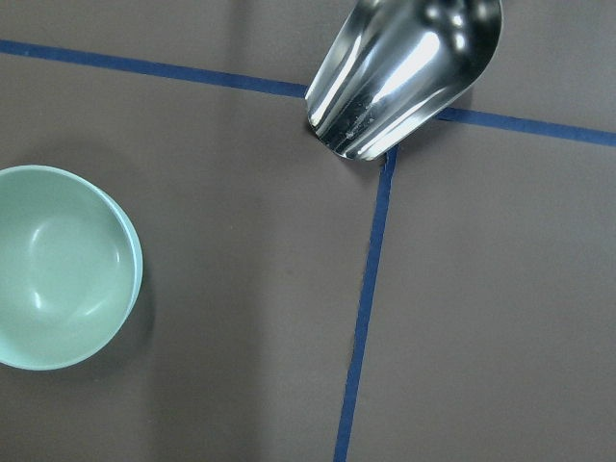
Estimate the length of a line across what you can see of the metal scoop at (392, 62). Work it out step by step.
Real size ~ 9.2 cm
Edge pixels: (339, 32), (455, 98)
Size in the image = sqrt((455 - 339)**2 + (98 - 32)**2) = 133 px
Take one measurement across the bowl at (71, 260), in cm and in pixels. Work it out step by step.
Real size ~ 13.3 cm
Edge pixels: (71, 173), (71, 364)
Size in the image = 364 - 173 = 191 px
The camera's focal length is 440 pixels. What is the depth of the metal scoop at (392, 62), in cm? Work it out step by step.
Depth = focal length * real size / size in the image = 440 * 9.2 / 133 = 30.4 cm
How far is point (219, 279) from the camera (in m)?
0.35
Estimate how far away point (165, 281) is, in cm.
35.2
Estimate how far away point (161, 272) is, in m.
0.35
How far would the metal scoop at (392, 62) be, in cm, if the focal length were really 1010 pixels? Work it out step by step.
Depth = focal length * real size / size in the image = 1010 * 9.2 / 133 = 69.9 cm
